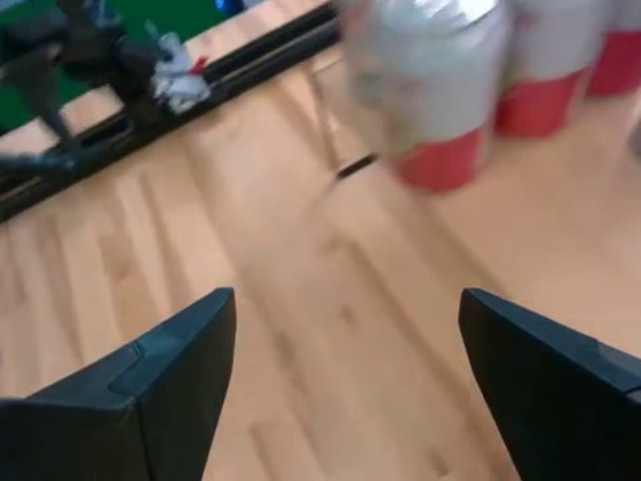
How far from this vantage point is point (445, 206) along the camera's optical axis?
28.7cm

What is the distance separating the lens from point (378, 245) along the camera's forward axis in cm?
45.2

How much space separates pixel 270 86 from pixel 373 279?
0.341 meters

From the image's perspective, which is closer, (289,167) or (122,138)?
(289,167)

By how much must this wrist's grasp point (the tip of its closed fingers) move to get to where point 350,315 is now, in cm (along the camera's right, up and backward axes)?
(1.9, -5.4, -30.9)

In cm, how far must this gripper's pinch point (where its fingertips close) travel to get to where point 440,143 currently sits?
16.2

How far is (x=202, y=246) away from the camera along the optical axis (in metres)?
0.497

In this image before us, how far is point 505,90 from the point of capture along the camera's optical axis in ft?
0.877

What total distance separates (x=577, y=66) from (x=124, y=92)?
507 mm

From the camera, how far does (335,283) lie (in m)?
0.439

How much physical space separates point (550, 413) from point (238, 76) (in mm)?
627

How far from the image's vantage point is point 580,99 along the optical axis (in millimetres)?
280

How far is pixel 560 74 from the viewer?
245 mm

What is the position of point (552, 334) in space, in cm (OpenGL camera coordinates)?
(4.2, -1.7, -7.9)

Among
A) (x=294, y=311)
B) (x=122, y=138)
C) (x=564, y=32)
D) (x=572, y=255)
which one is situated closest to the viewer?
(x=564, y=32)

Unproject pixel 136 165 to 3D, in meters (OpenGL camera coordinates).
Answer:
(-0.252, 0.103, -0.593)

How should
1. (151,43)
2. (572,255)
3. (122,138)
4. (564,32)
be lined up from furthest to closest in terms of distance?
(122,138) > (151,43) > (572,255) > (564,32)

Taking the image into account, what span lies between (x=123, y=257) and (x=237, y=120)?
0.234 m

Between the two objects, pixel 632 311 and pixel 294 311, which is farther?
pixel 294 311

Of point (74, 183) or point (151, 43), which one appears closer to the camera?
point (151, 43)

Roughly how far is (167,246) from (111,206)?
11.8 cm

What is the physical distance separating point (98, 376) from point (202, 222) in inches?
18.39

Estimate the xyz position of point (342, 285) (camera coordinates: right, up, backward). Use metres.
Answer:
(0.022, -0.045, -0.437)

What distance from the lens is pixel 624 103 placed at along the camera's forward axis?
0.298 m

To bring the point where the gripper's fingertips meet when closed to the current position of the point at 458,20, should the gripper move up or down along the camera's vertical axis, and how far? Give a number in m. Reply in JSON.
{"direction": "up", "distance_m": 0.117}

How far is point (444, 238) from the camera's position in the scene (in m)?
0.440

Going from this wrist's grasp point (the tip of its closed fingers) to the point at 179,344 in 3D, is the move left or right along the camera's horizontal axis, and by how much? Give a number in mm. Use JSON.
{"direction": "left", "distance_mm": 34}
